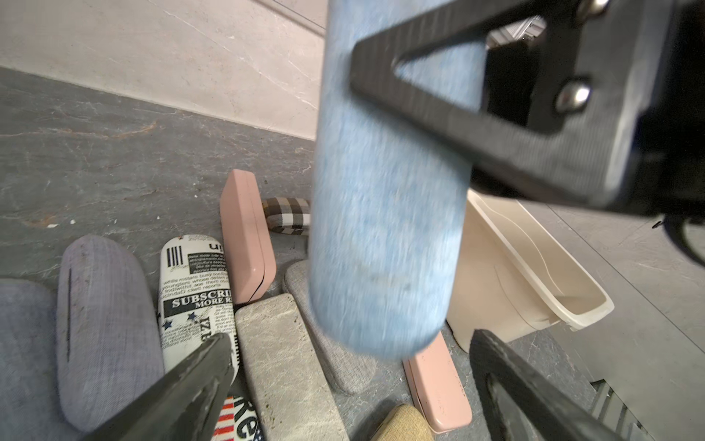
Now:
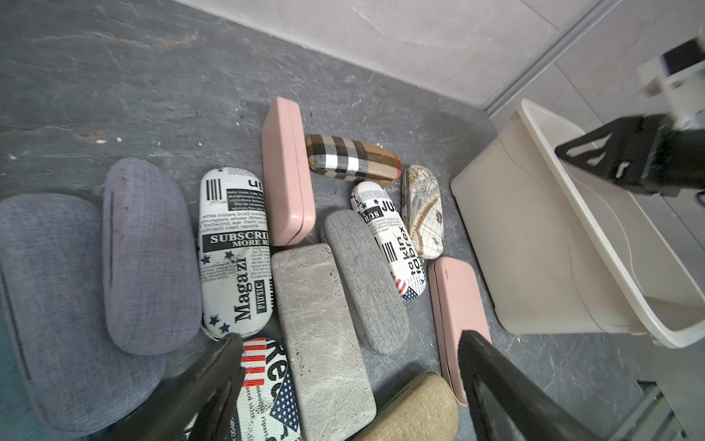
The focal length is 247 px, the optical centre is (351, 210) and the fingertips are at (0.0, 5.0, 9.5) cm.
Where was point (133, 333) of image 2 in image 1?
[92, 403]
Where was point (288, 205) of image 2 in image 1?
[249, 263]
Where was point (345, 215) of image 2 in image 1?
[305, 265]
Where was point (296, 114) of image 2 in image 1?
[252, 182]
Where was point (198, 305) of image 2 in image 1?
[160, 370]
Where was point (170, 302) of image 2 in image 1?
[132, 369]
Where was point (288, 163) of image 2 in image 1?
[247, 225]
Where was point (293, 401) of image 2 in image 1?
out of view
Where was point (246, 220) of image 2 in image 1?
[209, 281]
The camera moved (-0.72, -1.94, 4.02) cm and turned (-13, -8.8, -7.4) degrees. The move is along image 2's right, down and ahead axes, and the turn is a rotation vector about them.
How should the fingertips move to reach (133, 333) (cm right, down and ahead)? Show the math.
In image 1: (92, 403)
Lens distortion: small
With the camera's turn undone = (92, 403) rotated by (13, 8.8, 7.4) degrees = (169, 285)
Parallax in y = 285 − 333 = -48 px
Pixels from centre = 285 − 210 = 75 px
Depth = (focal length × move down − pixels from centre × move ahead) / parallax = (247 × (-1.94) − 75 × 4.02) / (-48) = (-479.18 − 301.5) / (-48) = -780.68 / (-48) = 16.3 cm
Right of the camera ≈ -14.5 cm
Down from the camera ≈ 7.6 cm
From the fingertips = (right, down, depth) − fingertips = (-14.5, 7.6, 16.3) − (0.0, 5.0, 9.5) = (-14.5, 2.6, 6.8) cm
Would the fingertips close on that exact spot? no
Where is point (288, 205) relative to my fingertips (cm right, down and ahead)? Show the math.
In image 1: (249, 263)
Lens distortion: small, but non-square pixels can throw off triangulation
Depth ≈ 23.8 cm
Right of the camera = (x − centre x) × depth / focal length = (288 − 351) × 23.8 / 247 = -6.1 cm
Down from the camera = (y − centre y) × depth / focal length = (205 − 210) × 23.8 / 247 = -0.5 cm
From the fingertips = (right, down, depth) − fingertips = (-6.1, -0.5, 23.8) − (0.0, 5.0, 9.5) = (-6.1, -5.5, 14.3) cm
Would the fingertips close on that exact spot? no
